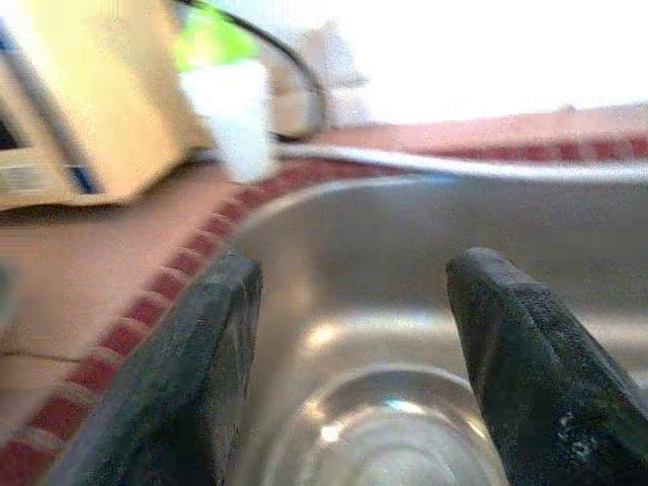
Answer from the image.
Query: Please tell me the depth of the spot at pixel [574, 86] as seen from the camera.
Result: ~0.293 m
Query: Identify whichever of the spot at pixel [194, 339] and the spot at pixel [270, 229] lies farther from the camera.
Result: the spot at pixel [270, 229]
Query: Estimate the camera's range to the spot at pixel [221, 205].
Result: ~0.279 m
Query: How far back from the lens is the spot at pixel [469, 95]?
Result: ~0.317 m
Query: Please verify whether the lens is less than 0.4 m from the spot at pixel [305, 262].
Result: yes
